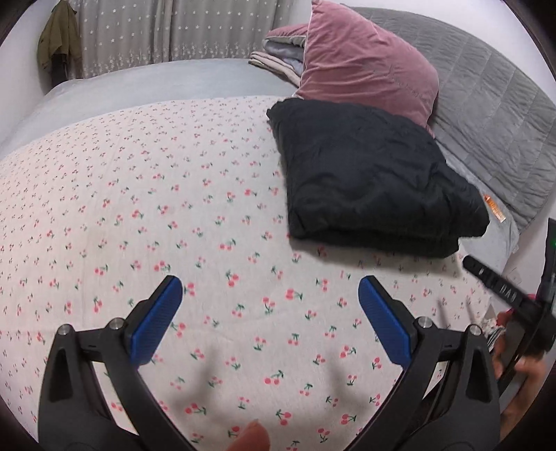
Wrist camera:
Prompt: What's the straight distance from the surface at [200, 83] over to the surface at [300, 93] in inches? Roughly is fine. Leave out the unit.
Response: 14

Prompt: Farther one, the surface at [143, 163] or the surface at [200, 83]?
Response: surface at [200, 83]

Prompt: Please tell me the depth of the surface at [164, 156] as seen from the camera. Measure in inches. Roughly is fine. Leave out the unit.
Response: 12

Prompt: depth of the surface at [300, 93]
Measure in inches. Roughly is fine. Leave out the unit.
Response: 25

